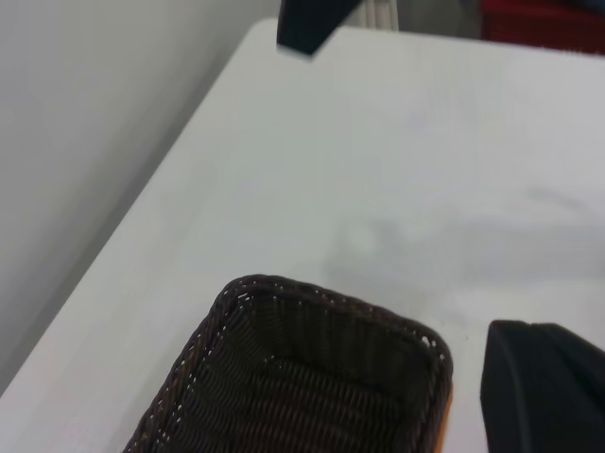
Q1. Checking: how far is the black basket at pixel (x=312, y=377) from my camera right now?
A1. Approx. 23 inches

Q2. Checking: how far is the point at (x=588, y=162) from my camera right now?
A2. Approx. 28 inches

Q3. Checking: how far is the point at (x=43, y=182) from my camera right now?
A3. Approx. 29 inches

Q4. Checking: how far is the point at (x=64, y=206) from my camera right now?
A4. Approx. 31 inches

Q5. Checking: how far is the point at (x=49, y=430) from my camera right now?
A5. Approx. 24 inches

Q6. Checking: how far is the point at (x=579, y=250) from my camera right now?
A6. Approx. 25 inches

